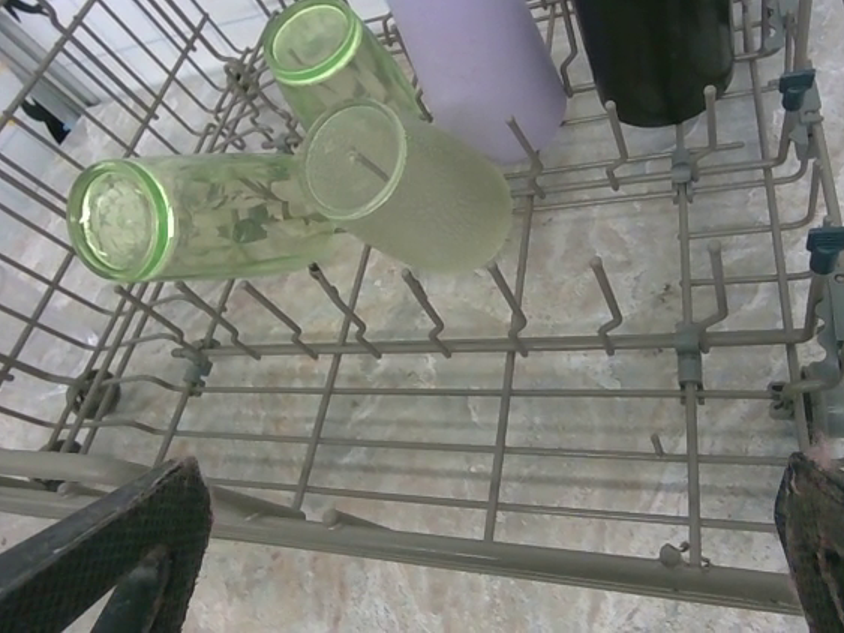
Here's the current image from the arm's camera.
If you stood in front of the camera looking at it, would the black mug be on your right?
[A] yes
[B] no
B
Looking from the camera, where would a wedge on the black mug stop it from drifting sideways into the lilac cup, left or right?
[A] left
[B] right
A
